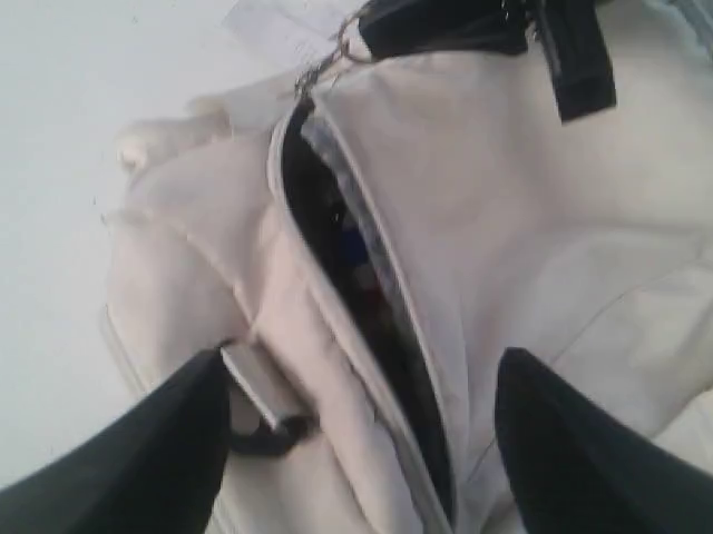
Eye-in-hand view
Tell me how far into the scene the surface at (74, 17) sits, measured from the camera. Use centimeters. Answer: 46.8 cm.
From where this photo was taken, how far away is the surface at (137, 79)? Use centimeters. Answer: 45.4 cm.
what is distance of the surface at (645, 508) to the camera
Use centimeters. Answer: 6.3 cm.
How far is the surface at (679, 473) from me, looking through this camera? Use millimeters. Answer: 72 mm.
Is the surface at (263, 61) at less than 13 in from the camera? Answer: No.
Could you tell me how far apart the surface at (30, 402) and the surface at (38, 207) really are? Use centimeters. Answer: 13.6 cm.
